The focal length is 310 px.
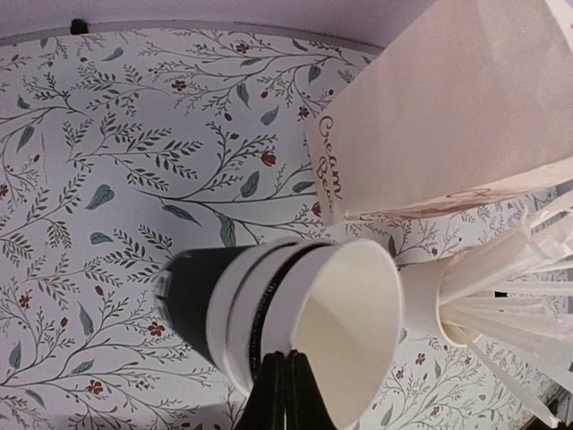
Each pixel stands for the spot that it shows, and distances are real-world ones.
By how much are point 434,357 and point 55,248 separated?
454 millimetres

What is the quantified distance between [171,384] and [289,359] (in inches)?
8.81

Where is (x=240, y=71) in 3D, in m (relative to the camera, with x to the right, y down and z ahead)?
(-0.050, -0.160, 0.323)

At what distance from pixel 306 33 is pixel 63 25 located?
1.082ft

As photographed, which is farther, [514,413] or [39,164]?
[514,413]

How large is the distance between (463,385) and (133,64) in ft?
1.985

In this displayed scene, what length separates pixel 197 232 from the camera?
27.8cm

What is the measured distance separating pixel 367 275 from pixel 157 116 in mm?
255

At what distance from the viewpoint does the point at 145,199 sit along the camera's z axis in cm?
26.8

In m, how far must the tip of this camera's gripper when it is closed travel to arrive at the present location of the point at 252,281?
0.034

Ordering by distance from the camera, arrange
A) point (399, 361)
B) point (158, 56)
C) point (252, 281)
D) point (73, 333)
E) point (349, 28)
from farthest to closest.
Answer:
1. point (349, 28)
2. point (399, 361)
3. point (158, 56)
4. point (73, 333)
5. point (252, 281)

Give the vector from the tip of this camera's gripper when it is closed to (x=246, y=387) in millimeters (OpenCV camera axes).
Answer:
(-15, 15, 9)

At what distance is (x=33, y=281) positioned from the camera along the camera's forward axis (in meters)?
0.217

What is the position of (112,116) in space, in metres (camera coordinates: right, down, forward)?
(-0.176, -0.096, 0.269)

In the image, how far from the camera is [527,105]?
4.00 inches

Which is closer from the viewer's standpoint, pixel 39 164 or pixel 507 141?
pixel 507 141

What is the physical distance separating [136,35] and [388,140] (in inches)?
12.07

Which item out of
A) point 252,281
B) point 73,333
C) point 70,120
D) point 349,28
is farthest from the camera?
point 349,28

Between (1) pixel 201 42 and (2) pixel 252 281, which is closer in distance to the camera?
(2) pixel 252 281

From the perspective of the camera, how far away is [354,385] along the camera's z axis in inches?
5.36

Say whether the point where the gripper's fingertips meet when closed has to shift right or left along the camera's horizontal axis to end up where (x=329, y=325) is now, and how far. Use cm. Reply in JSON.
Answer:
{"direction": "right", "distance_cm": 2.7}

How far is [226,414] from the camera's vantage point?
251 millimetres

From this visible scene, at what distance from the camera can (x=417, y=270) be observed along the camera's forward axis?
26.7 cm

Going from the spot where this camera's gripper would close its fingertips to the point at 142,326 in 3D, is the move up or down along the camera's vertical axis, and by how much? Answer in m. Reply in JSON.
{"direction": "down", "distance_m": 0.054}

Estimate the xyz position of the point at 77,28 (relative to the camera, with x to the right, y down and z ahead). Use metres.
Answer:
(-0.260, -0.230, 0.276)

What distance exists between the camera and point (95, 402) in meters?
0.214

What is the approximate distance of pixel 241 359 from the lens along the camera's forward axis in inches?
4.03
